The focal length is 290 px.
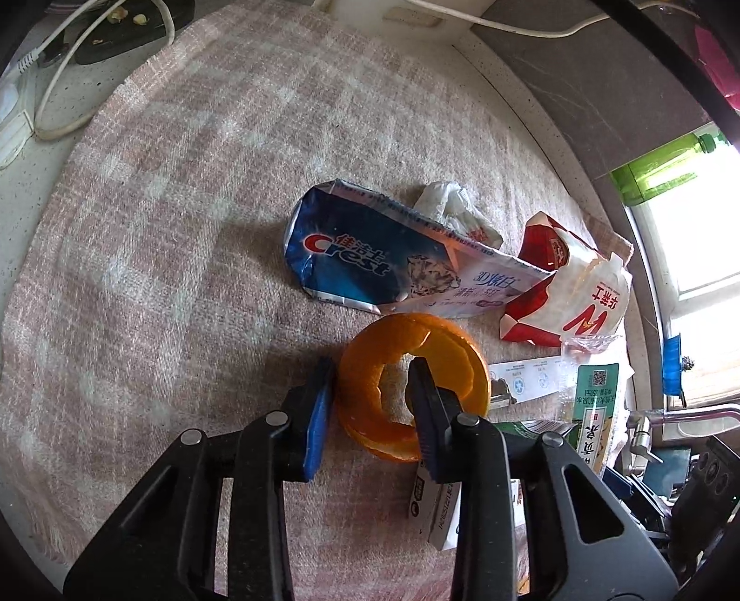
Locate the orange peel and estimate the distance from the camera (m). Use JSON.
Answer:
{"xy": [447, 361], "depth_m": 0.109}

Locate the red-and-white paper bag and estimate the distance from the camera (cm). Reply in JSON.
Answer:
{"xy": [574, 292], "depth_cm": 15.8}

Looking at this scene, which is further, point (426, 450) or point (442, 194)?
point (442, 194)

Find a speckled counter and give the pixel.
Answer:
(25, 194)

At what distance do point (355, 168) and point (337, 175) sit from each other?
0.57 inches

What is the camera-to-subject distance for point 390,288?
0.461 ft

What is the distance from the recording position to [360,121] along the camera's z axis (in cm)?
17.1

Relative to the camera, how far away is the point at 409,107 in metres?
0.199

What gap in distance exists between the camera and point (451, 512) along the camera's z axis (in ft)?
0.339

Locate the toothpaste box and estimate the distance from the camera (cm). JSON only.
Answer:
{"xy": [393, 259], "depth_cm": 13.0}

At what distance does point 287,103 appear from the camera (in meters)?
0.147

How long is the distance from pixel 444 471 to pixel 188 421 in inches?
4.00

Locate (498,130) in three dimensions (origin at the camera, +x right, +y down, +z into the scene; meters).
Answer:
(0.145, -0.191, 0.259)

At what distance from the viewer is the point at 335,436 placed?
0.412 ft

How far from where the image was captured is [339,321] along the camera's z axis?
0.139 m

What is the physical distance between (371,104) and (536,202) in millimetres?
210

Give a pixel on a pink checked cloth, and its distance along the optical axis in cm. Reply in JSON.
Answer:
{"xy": [151, 222], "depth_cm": 10.2}

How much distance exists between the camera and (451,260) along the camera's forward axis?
0.421 ft

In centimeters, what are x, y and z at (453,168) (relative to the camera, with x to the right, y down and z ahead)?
(6.7, -10.6, 20.7)

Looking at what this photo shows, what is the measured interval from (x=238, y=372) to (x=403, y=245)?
92 mm

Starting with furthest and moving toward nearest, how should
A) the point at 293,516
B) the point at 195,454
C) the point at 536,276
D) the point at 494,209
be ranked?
1. the point at 494,209
2. the point at 536,276
3. the point at 293,516
4. the point at 195,454

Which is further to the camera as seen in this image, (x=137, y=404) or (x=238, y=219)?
(x=238, y=219)
